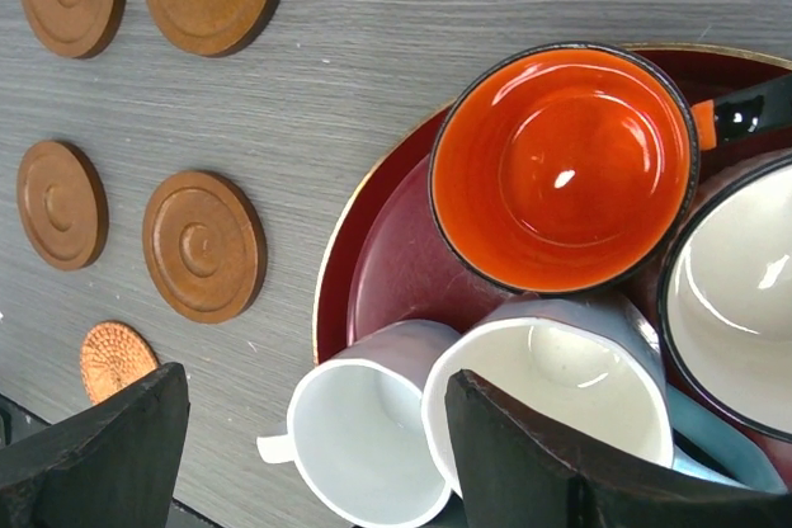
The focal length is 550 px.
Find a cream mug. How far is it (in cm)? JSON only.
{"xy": [773, 292], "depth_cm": 22.9}
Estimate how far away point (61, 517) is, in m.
0.08
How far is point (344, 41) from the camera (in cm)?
31.0
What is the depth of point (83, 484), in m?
0.09
